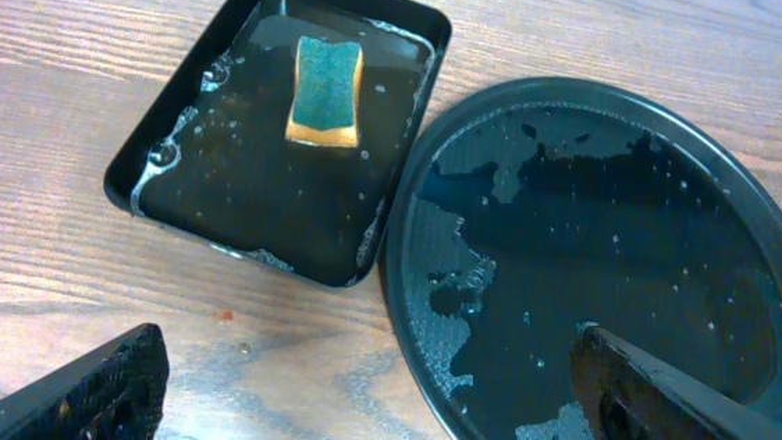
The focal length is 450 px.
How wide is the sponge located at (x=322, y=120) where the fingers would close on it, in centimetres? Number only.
5.1

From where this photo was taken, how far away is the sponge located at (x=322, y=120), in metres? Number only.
0.347

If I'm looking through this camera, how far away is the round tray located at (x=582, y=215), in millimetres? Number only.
379

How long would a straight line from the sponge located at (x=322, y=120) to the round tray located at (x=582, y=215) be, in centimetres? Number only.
23.0

